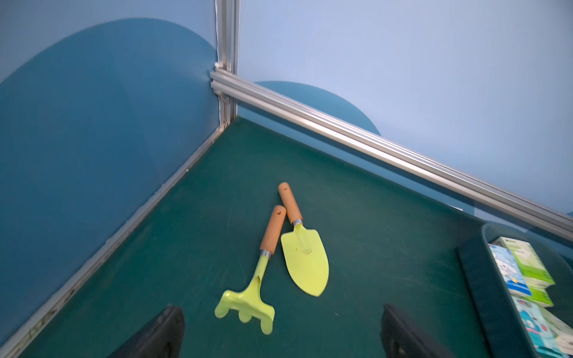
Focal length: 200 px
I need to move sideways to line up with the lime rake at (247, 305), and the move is 4.5 cm to the left.
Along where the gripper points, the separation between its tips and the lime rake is 10.4 cm.
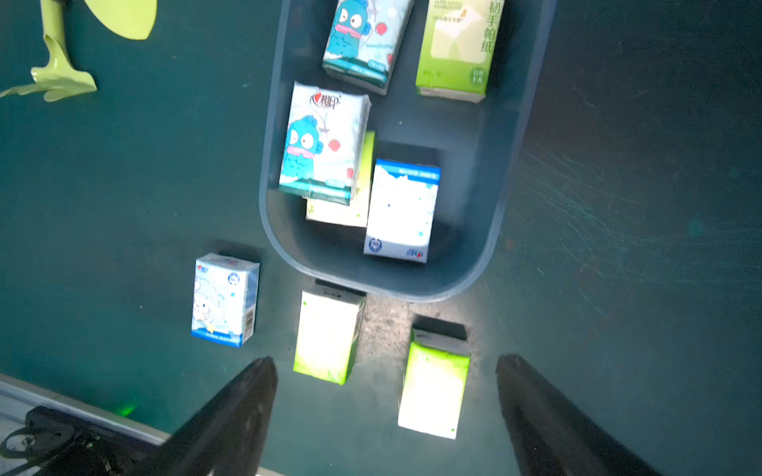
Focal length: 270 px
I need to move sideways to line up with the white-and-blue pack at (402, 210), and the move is 1.7 cm to the right.
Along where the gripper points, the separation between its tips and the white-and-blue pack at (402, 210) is 13.8 cm.
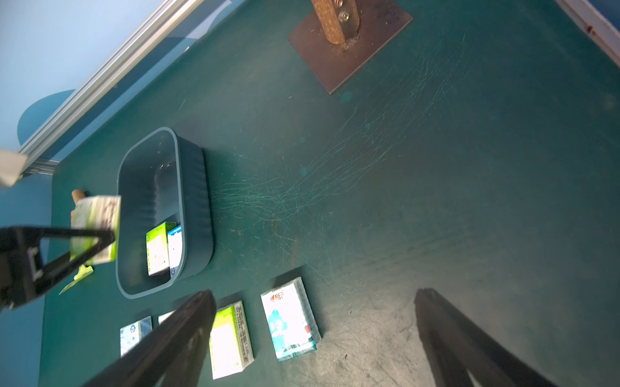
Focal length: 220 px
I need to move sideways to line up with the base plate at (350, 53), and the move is 5.9 cm to the right.
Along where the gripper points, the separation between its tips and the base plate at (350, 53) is 31.3 cm.
